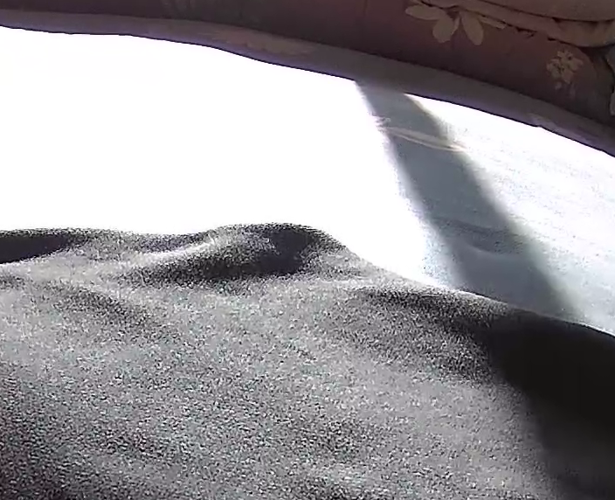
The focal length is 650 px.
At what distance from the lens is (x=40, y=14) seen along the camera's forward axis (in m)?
0.949

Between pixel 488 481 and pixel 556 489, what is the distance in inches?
0.94

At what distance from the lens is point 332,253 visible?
0.266 metres

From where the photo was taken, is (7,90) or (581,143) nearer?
(7,90)

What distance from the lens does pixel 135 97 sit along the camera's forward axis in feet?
1.646

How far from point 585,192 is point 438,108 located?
19.0cm

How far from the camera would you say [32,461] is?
0.147 metres

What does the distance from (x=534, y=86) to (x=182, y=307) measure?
2.692 feet

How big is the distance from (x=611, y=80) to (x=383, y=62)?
13.57 inches

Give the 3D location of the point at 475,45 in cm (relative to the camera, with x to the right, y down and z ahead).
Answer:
(25.6, -30.6, 91.3)

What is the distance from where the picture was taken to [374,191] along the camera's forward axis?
0.386m

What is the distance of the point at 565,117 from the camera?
0.799m

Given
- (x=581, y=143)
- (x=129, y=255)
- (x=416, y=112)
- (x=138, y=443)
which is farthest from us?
(x=581, y=143)

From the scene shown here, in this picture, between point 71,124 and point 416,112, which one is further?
point 416,112

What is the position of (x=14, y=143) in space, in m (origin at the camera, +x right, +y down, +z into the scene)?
(-0.177, -0.072, 0.375)

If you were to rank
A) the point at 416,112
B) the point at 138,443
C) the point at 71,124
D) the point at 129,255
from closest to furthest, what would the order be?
the point at 138,443 → the point at 129,255 → the point at 71,124 → the point at 416,112

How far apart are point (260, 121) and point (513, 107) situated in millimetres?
415

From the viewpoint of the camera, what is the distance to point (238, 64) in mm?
670

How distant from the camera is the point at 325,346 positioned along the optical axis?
0.706 ft

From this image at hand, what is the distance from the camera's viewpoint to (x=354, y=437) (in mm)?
182

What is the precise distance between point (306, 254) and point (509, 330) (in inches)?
3.31

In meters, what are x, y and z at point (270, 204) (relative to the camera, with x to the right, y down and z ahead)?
(-0.019, -0.024, 0.343)

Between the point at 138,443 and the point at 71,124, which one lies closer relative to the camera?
the point at 138,443
